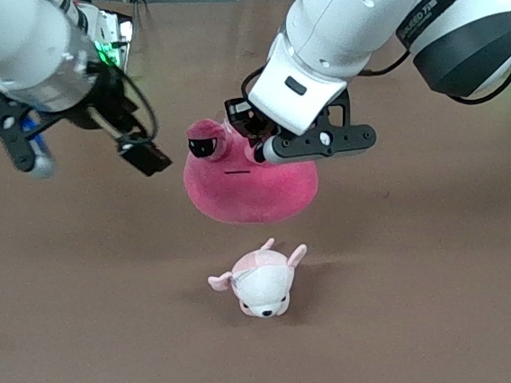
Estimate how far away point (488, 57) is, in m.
0.52
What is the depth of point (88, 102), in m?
0.58
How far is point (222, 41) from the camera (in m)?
1.34
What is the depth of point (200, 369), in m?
1.08
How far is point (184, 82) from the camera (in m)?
1.30
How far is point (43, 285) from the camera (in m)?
1.14
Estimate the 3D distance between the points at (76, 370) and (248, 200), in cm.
51.5
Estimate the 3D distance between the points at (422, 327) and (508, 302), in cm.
17.1
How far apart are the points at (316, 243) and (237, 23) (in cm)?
56.9
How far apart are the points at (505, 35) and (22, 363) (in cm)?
98.1
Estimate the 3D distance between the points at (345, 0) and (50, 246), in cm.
90.9
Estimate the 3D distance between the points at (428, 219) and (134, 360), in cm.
62.2
